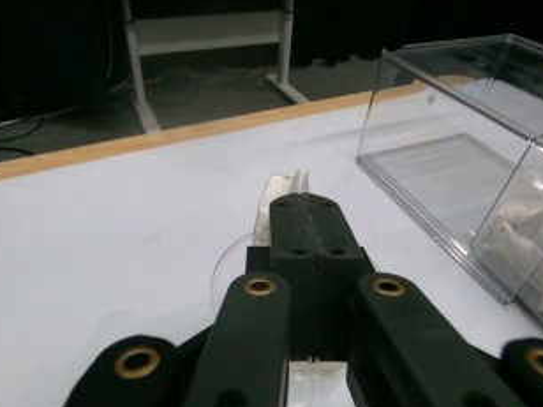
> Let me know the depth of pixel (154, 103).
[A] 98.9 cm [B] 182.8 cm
[B]
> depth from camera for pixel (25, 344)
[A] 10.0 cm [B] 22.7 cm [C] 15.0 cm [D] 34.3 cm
[B]
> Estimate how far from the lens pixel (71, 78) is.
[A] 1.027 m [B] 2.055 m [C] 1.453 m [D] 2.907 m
[C]
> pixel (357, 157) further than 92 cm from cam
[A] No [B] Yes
[A]
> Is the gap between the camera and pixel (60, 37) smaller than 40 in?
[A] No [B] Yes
[A]
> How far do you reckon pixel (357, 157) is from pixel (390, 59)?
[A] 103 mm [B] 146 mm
[A]
